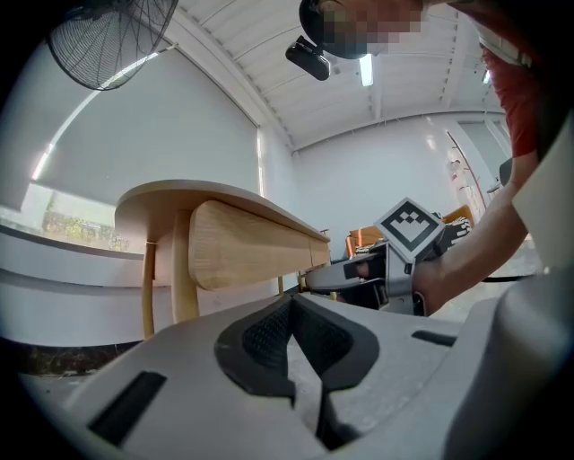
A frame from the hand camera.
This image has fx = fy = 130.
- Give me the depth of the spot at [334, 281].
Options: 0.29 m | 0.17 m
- 0.17 m
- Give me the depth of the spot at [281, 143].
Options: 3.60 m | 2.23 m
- 2.23 m
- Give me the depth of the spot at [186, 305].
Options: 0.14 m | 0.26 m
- 0.14 m
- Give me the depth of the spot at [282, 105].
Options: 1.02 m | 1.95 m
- 1.95 m
